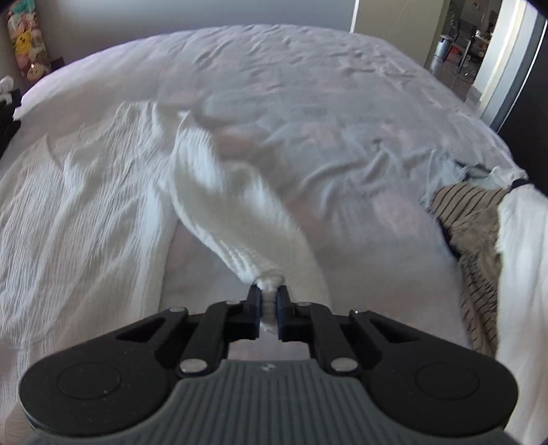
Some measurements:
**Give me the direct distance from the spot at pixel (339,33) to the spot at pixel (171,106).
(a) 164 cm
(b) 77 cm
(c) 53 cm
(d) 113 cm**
(b) 77 cm

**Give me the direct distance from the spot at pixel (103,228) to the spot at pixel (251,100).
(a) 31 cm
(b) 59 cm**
(a) 31 cm

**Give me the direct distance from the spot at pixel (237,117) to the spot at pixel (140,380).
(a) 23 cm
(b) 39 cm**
(b) 39 cm

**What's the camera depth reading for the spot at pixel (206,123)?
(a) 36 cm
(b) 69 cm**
(a) 36 cm

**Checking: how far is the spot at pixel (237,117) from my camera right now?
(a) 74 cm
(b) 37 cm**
(b) 37 cm

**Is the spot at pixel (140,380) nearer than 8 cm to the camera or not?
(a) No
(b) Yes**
(b) Yes

